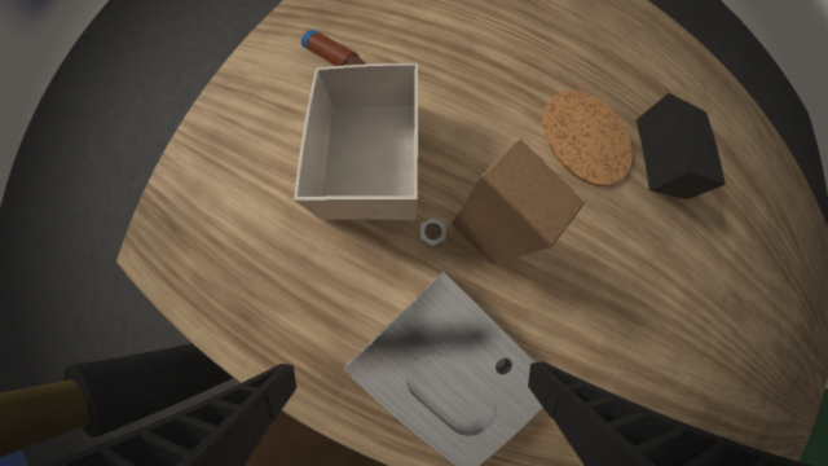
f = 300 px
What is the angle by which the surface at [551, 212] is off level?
~0°
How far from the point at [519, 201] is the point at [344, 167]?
~13.5cm
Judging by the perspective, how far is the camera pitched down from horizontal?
~80°
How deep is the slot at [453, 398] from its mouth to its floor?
~0.6cm
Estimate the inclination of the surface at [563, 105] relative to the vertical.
~90°
